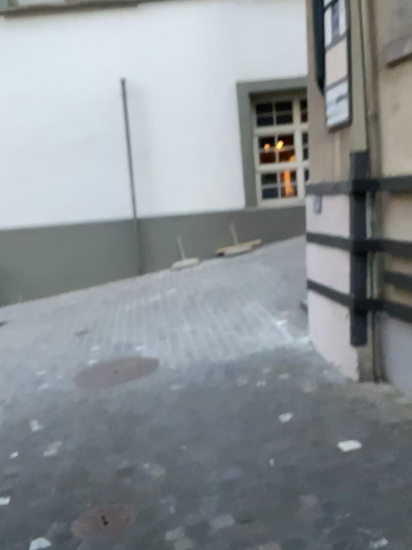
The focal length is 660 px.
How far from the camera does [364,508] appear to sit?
2.64 meters

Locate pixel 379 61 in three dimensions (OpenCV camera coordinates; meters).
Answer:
(0.97, -1.19, 3.76)

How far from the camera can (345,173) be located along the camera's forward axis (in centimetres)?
420

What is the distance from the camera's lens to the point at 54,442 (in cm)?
377

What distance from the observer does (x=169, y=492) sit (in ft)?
9.84

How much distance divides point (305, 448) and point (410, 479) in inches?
22.1

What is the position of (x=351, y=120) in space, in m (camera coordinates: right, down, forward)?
(0.88, -0.94, 4.08)

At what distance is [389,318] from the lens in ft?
13.1

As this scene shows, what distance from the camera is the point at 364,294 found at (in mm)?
4241

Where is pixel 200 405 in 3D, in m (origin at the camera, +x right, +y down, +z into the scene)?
(-0.04, 0.79, 4.02)

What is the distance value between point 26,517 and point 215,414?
49.6 inches

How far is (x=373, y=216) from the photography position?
4.13 metres

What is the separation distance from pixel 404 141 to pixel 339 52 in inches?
28.5

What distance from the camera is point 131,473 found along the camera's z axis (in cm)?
324

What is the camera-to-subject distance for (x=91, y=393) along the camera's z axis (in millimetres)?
4564
